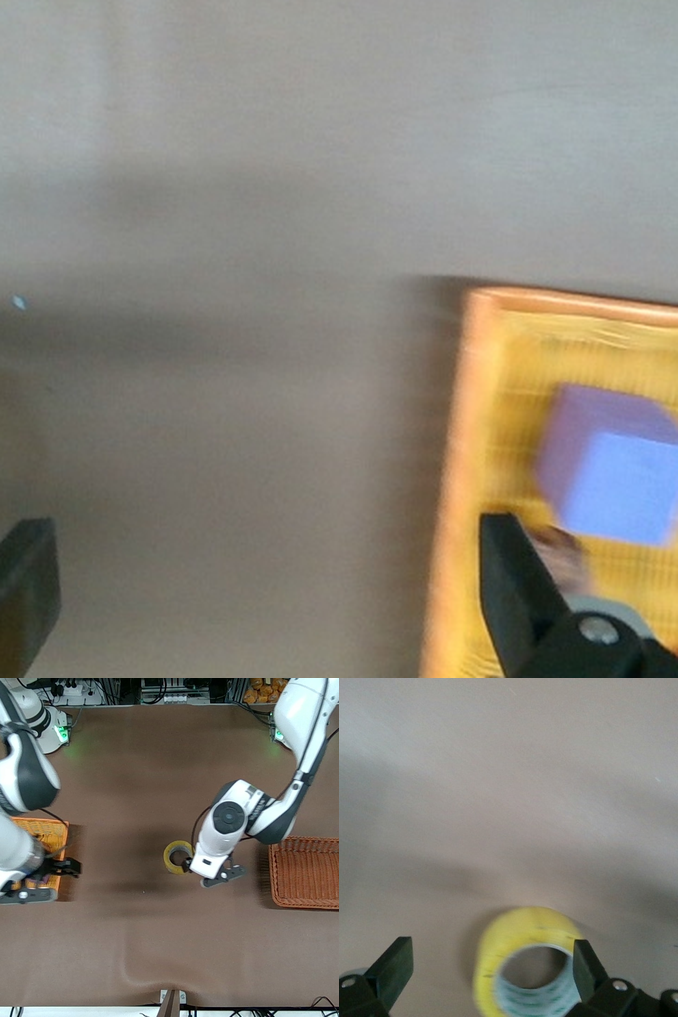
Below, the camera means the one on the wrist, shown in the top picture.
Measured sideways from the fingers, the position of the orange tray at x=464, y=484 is 9 cm right.
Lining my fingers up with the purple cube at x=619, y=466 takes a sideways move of 17 cm right.
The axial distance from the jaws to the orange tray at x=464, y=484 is 20 cm.
